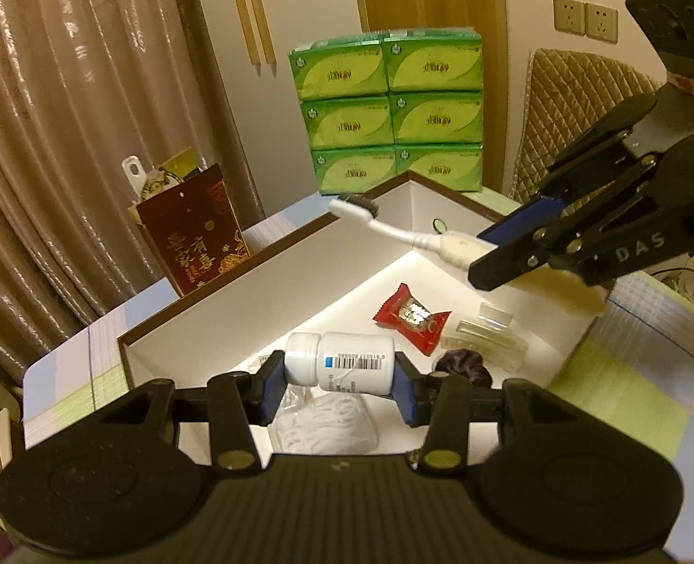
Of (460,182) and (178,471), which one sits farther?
(460,182)

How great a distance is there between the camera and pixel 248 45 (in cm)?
74.1

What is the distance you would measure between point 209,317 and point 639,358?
429mm

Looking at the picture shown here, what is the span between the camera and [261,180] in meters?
1.249

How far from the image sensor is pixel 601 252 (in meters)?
0.113

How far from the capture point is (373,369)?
13.3cm

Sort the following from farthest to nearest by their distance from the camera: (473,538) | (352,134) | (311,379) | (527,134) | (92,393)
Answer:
(527,134)
(352,134)
(92,393)
(311,379)
(473,538)

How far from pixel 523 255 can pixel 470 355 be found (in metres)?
0.159

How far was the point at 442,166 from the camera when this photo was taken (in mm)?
479

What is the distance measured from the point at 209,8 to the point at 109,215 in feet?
2.501

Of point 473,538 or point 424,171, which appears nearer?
point 473,538

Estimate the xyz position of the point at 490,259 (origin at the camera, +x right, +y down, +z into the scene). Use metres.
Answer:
(0.070, -0.011, 0.163)

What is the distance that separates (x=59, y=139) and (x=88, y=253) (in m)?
0.416

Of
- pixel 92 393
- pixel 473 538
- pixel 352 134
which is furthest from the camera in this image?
pixel 352 134

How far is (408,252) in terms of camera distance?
43.0cm

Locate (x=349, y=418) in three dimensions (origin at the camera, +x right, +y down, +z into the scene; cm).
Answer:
(0.2, 11.0, 27.1)

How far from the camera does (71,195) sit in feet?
2.755

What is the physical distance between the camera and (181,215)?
32.3 cm

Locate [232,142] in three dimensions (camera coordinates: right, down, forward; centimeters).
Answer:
(-42.3, -51.6, 120.1)

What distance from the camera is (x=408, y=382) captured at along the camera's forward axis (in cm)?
11.4

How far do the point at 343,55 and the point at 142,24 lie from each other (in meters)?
0.900

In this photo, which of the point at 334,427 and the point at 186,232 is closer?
the point at 334,427

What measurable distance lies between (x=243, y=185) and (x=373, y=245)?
1076mm
